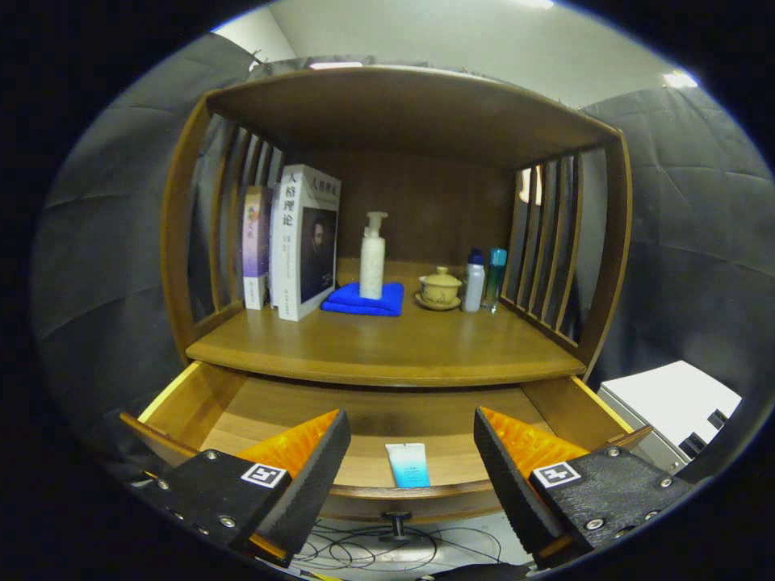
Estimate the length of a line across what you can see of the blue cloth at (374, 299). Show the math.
Physical span ≈ 13.8 cm
Edge pixels: (327, 299), (402, 299)
Apparent span = 402 - 327 = 75 px
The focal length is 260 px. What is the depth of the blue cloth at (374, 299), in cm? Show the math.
Depth = focal length · physical span / apparent span = 260 · 13.8 / 75 = 47.8 cm
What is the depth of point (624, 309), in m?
0.866
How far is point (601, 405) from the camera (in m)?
0.229
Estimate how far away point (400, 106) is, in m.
0.273
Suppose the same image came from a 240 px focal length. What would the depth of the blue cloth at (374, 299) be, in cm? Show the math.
Depth = focal length · physical span / apparent span = 240 · 13.8 / 75 = 44.2 cm
